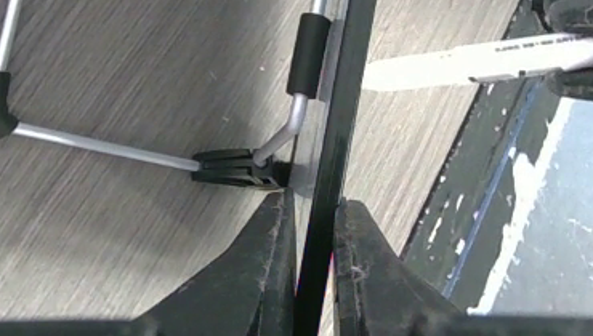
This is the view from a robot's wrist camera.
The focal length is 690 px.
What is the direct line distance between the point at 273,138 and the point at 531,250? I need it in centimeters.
32.7
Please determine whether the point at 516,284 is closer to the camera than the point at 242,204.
nope
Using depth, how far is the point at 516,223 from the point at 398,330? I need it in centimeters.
52.0
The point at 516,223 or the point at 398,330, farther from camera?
point at 516,223
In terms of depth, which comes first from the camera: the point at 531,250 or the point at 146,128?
point at 146,128
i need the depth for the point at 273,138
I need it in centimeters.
36.0
